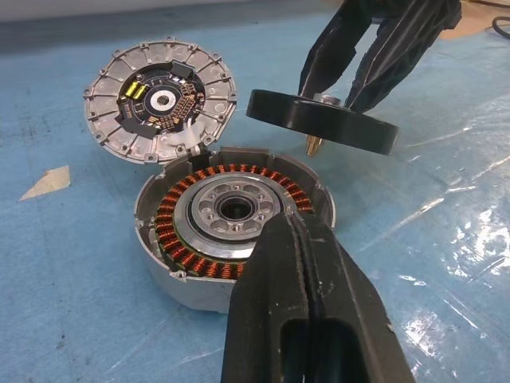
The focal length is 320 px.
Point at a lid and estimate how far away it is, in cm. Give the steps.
Position in the image: (162, 101)
Edges: (88, 120), (233, 81)
Span in the image = √((233 − 88)² + (120 − 81)²) = 150 px
Physical span ≈ 9.2 cm
Depth = focal length × physical span ÷ span in the image = 320 × 9.2 ÷ 150 = 19.6 cm
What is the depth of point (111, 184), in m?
0.209
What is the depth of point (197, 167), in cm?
18.2
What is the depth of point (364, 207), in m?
0.202
